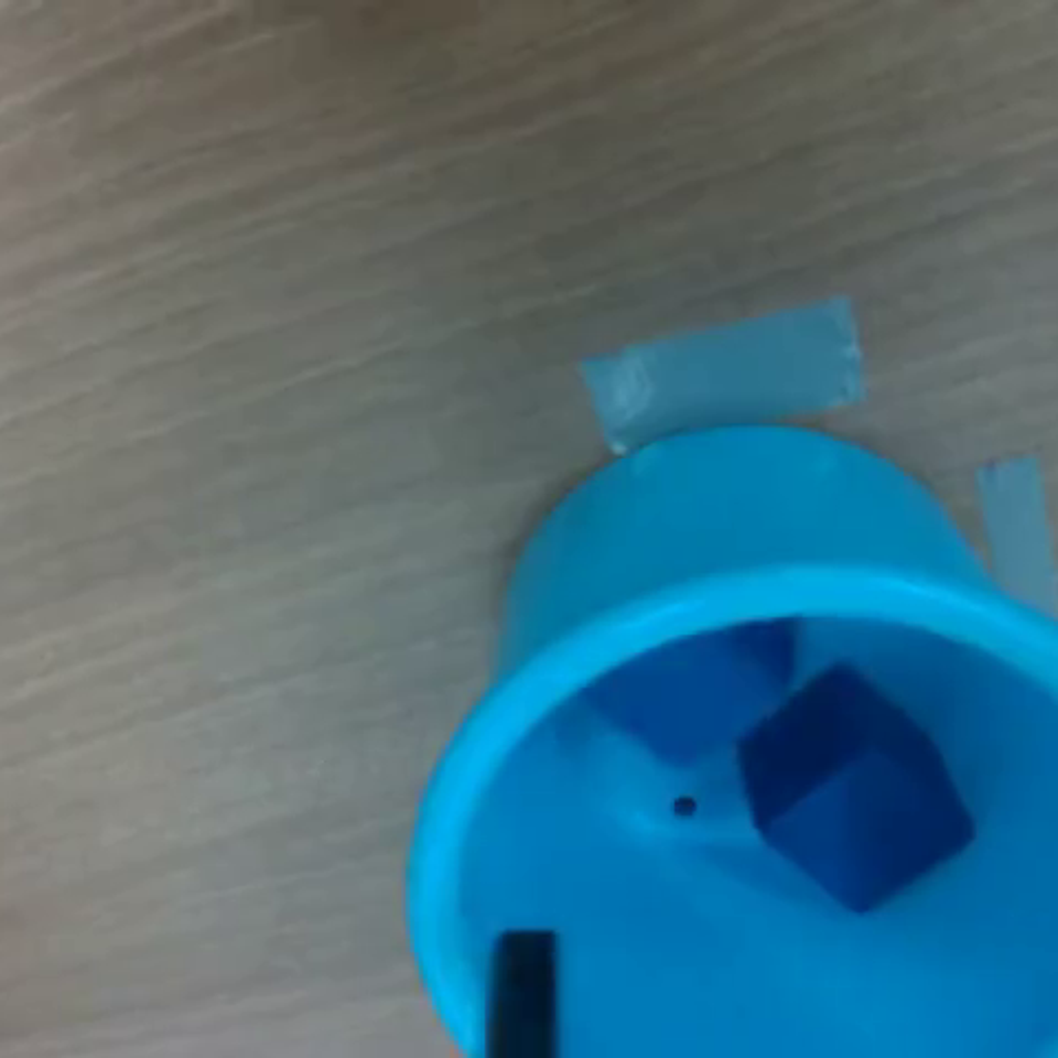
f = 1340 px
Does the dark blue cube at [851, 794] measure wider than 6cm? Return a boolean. false
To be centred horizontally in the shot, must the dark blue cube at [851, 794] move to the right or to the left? left
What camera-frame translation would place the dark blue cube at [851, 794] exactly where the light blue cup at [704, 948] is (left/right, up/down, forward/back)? 2.2cm to the left, 2.8cm down, 1.2cm forward
